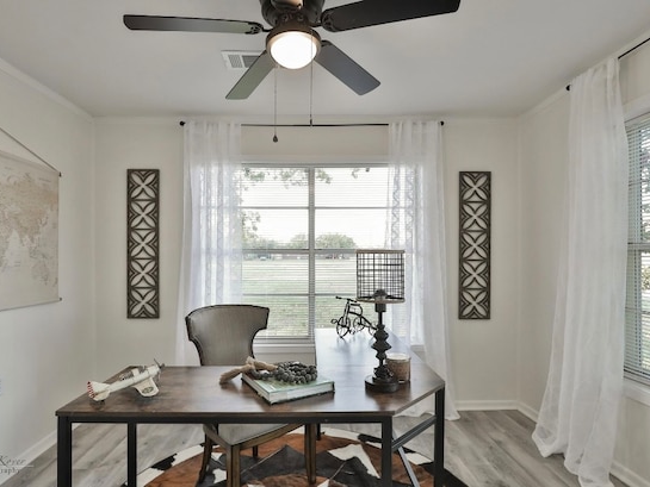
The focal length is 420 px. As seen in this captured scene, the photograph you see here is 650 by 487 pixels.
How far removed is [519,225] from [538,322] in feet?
2.79

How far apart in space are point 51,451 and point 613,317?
3.74 m

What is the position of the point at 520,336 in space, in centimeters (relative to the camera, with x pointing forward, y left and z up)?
(374, -170, -81)

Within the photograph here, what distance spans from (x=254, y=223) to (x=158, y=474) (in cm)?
206

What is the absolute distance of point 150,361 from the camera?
367cm

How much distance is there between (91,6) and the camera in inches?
79.1

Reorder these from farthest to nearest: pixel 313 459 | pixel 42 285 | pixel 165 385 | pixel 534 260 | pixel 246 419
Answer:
pixel 534 260 > pixel 42 285 > pixel 313 459 > pixel 165 385 > pixel 246 419

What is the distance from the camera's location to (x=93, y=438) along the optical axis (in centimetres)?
307

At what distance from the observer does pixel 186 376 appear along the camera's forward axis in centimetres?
202

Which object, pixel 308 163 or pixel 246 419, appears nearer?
pixel 246 419

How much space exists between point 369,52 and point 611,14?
4.05 ft

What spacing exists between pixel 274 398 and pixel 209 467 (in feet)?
4.37

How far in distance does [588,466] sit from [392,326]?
1.59m

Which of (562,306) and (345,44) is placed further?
(562,306)

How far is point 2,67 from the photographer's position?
2.57 m

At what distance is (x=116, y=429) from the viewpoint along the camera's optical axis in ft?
10.6

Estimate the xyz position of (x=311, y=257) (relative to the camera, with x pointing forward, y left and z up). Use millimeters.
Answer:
(3836, 121, -130)

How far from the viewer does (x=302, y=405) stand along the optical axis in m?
1.65

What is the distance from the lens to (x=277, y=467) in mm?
2625

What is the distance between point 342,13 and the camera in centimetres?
161

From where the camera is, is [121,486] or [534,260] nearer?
[121,486]

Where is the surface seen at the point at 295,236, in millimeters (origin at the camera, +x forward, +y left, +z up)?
(3833, 271, 64)

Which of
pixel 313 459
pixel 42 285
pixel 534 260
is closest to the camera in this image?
pixel 313 459
